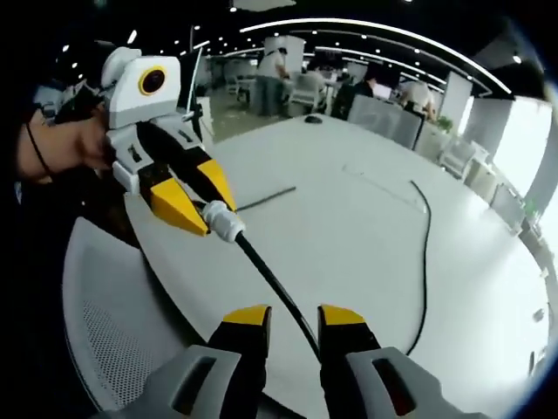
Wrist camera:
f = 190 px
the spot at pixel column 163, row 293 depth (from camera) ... 24.6 centimetres
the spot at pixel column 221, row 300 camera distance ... 25.1 centimetres
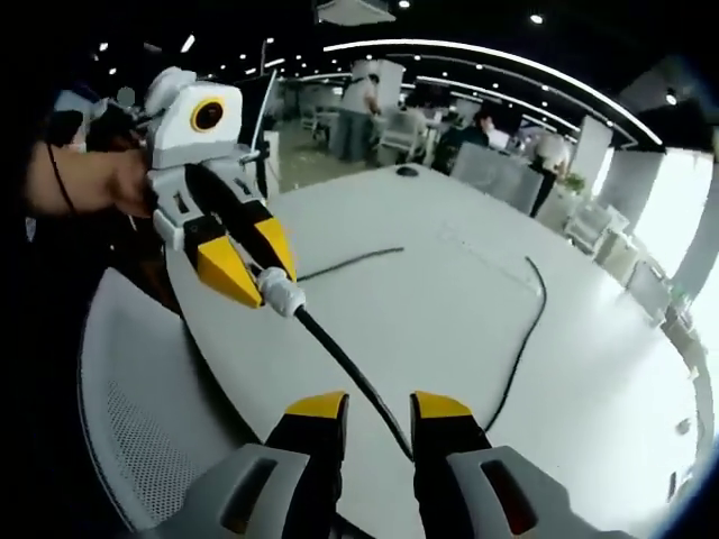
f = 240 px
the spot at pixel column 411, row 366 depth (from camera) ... 31.4 centimetres
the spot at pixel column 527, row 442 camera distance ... 22.4 centimetres
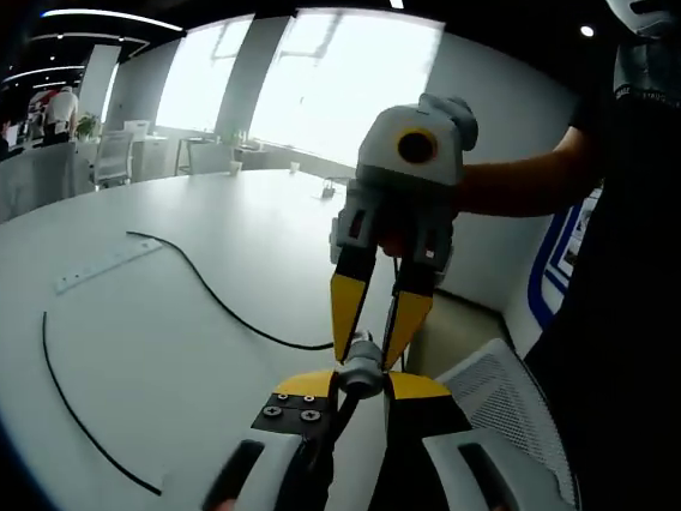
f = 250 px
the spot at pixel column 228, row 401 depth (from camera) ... 25.0 centimetres
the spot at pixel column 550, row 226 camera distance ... 151.3 centimetres
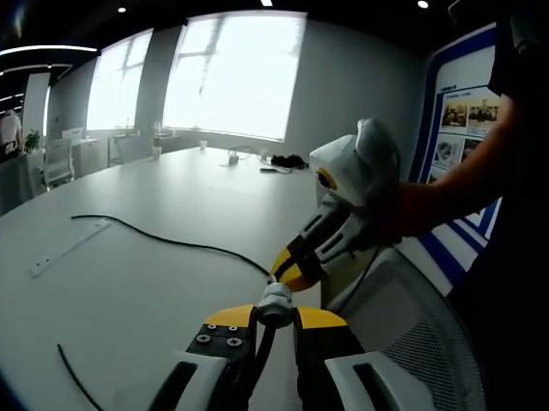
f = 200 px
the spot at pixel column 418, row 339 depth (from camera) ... 16.2 centimetres
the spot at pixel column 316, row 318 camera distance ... 8.9 centimetres
